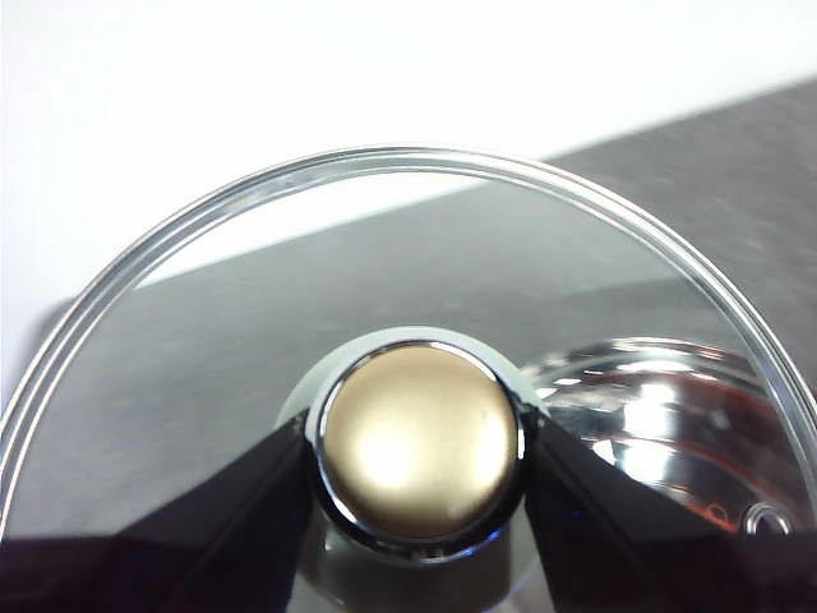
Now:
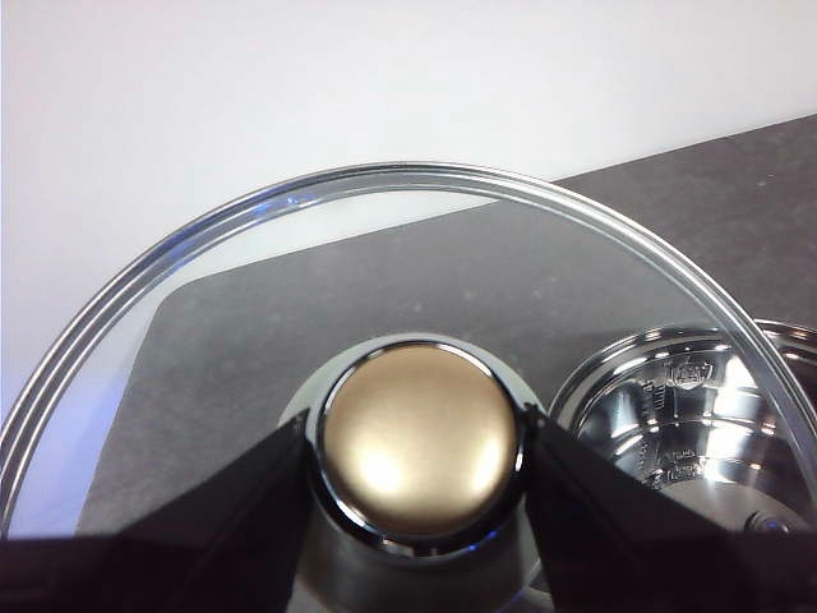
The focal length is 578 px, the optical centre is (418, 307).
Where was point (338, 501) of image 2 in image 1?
moved
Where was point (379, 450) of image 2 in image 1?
moved
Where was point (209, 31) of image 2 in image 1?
[81, 29]
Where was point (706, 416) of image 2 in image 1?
[624, 437]
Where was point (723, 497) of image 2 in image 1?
hidden
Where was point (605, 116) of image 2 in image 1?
[518, 117]
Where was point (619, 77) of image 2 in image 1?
[530, 77]
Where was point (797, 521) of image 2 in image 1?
hidden
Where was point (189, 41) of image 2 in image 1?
[58, 41]
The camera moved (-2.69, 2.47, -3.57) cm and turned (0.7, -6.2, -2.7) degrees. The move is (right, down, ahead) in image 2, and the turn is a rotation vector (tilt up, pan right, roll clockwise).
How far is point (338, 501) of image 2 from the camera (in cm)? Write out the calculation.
In image 1: it moved, so can't triangulate
Depth by eye ≈ 10.2 cm
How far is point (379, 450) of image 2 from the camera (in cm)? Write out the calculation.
In image 1: it moved, so can't triangulate
Depth by eye ≈ 10.5 cm
